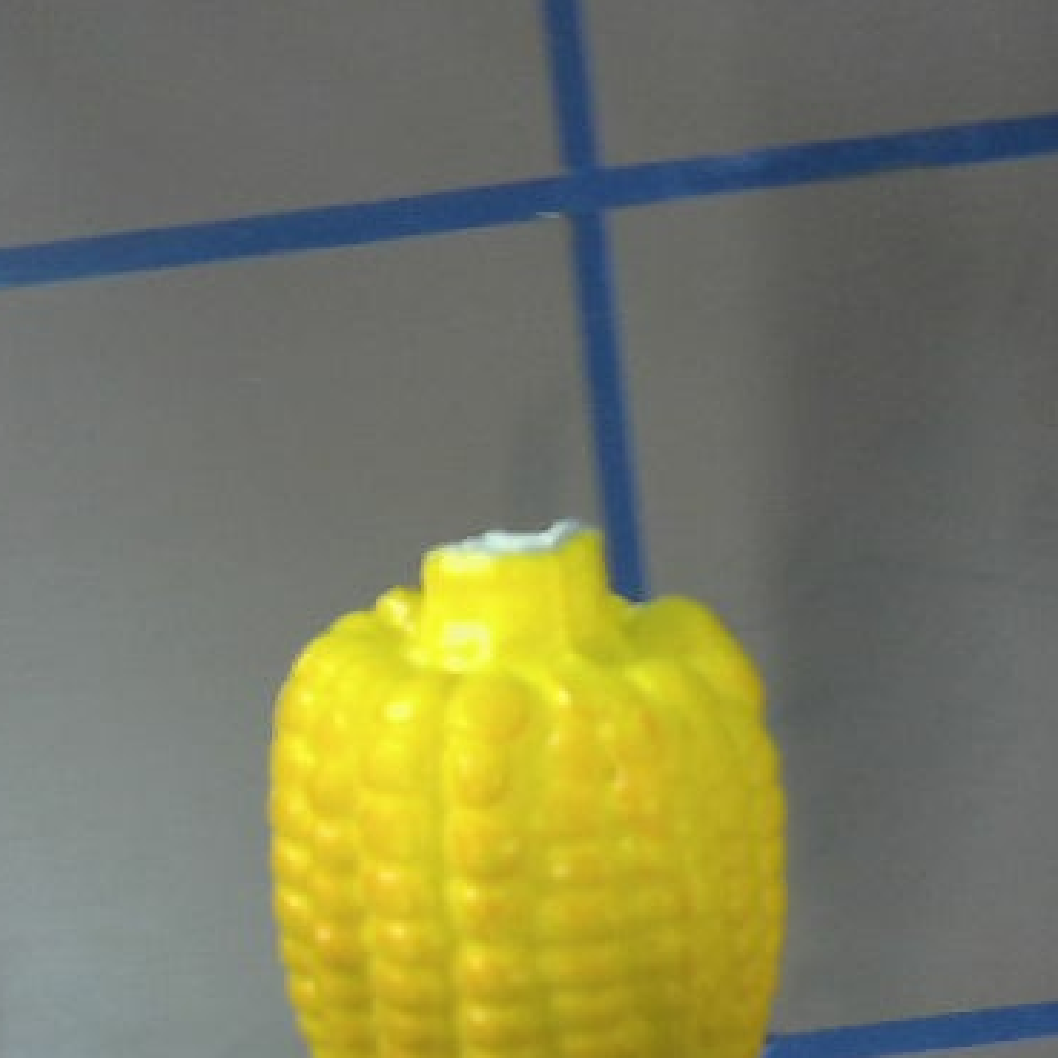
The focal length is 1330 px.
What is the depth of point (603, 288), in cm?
34.3
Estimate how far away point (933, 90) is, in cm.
33.7
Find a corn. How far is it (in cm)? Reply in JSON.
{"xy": [526, 809], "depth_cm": 11.0}
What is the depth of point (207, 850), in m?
0.362
